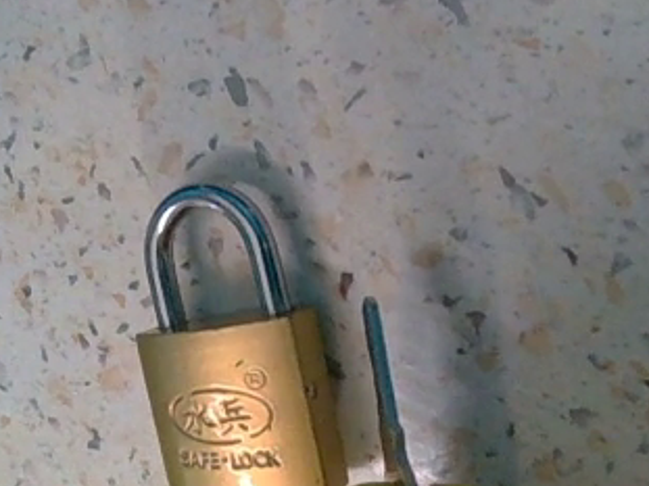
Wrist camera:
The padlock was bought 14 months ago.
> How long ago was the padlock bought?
14 months ago
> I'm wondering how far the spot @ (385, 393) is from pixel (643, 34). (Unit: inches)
2.0 inches
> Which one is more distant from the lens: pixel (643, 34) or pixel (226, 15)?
pixel (226, 15)
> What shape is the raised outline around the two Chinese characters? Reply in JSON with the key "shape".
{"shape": "oval"}
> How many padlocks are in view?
One
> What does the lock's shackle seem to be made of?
Shiny metal
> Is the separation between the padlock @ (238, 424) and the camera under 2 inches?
no
